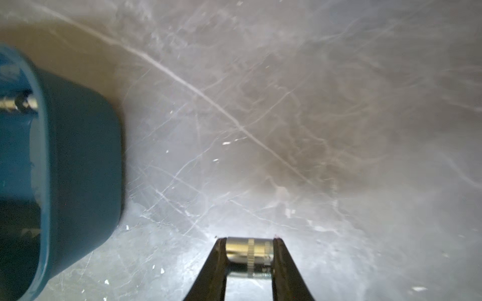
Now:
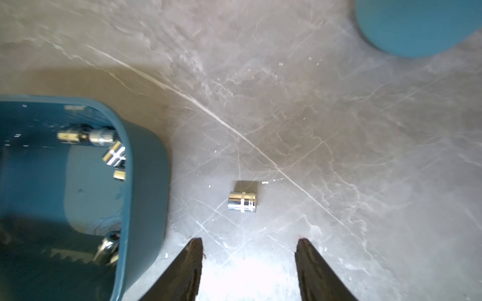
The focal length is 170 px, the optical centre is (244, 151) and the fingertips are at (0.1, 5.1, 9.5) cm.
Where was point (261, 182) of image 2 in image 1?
[222, 143]
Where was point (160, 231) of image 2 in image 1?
[114, 201]
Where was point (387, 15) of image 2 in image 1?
out of view
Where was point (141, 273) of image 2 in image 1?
[94, 245]
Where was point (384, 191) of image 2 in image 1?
[357, 144]
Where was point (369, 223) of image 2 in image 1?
[340, 180]
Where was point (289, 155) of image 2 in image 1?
[252, 110]
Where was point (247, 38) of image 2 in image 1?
out of view
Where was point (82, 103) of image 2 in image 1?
out of view
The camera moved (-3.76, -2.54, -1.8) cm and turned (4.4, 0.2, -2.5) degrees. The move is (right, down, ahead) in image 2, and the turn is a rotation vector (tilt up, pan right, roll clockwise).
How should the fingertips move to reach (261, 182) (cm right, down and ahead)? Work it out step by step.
In image 1: (222, 143)
Lens distortion: small
Without the rotation = (222, 143) rotated by (-4.4, -0.2, 2.5) degrees = (222, 155)
Disparity in x = 222 - 261 = -39 px
Pixels from centre = 222 - 244 = -22 px
Depth = (focal length × move right - pixels from centre × move ahead) / disparity = (170 × (-3.76) - (-22) × (-1.8)) / (-39) = (-639.2 - 39.6) / (-39) = -678.8 / (-39) = 17.4 cm
Right of the camera ≈ 1.7 cm
Down from the camera ≈ 3.0 cm
Offset = (right, down, depth) - fingertips = (1.7, 3.0, 17.4) - (0.1, 5.1, 9.5) = (1.6, -2.1, 7.9) cm
Would the fingertips close on that exact spot? no
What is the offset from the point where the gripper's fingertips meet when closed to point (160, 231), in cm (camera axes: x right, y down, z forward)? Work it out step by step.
In image 1: (114, 201)
Lens distortion: small
Without the rotation = (114, 201) rotated by (-4.4, -0.2, 2.5) degrees = (107, 210)
Disparity in x = 107 - 160 = -53 px
Pixels from centre = 107 - 244 = -137 px
Depth = (focal length × move right - pixels from centre × move ahead) / disparity = (170 × (-3.76) - (-137) × (-1.8)) / (-53) = (-639.2 - 246.6) / (-53) = -885.8 / (-53) = 16.7 cm
Right of the camera ≈ -8.2 cm
Down from the camera ≈ 7.4 cm
Offset = (right, down, depth) - fingertips = (-8.2, 7.4, 16.7) - (0.1, 5.1, 9.5) = (-8.3, 2.3, 7.2) cm
Would the fingertips close on that exact spot? no
